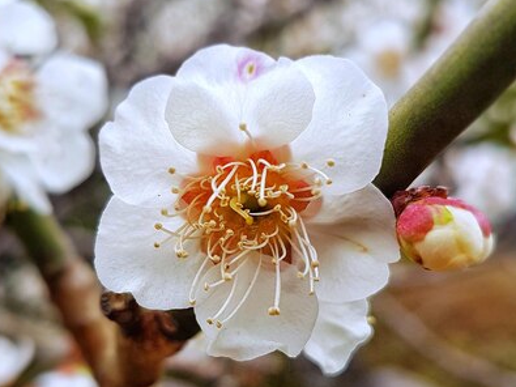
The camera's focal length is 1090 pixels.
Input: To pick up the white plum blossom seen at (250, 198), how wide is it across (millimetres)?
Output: 26 mm
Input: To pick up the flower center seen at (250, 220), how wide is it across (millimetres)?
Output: 14 mm
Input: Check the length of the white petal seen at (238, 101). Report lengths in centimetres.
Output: 1.2 cm
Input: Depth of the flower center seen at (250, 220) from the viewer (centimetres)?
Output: 9.4 cm
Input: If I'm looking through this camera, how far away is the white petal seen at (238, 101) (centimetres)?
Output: 9.1 cm
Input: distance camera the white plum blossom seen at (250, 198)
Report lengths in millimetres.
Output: 95 mm
